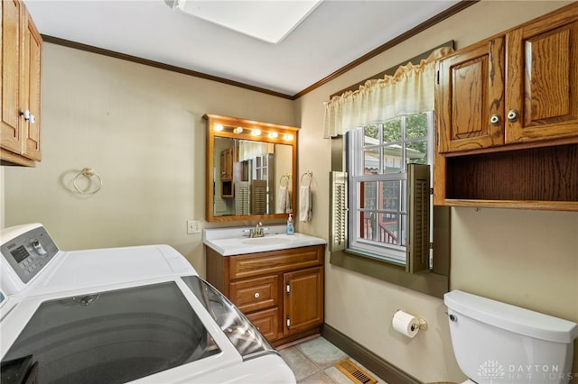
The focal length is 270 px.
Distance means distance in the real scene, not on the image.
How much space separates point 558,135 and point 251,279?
1.97 m

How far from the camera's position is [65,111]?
196 centimetres

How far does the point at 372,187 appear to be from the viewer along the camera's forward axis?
7.32ft

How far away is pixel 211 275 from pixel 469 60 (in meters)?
2.32

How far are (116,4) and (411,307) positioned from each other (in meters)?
2.61

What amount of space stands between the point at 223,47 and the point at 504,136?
185cm

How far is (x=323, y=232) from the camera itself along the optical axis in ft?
8.46

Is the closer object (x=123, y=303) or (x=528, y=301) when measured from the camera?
(x=123, y=303)

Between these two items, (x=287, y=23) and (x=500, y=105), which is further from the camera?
(x=287, y=23)

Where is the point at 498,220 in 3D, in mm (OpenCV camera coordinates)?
(1083, 147, 1398)

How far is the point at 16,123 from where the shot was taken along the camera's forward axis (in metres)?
1.07

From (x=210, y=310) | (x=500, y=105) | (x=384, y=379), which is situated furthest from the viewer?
(x=384, y=379)

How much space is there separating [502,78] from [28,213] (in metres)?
2.85

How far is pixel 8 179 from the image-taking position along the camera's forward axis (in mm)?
1798

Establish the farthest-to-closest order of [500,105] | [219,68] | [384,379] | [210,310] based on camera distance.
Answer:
[219,68] > [384,379] > [500,105] > [210,310]

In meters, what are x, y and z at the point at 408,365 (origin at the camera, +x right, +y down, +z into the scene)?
(0.80, 1.17, 1.82)

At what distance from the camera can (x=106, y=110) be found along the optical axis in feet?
6.85

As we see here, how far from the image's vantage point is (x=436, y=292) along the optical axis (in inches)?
64.6

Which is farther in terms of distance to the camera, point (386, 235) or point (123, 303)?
point (386, 235)

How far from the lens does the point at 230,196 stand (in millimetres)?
2586

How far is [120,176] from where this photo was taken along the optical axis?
214 centimetres

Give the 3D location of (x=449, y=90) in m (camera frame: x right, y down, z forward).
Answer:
(0.80, -0.51, 1.36)

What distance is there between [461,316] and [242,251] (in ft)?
4.75
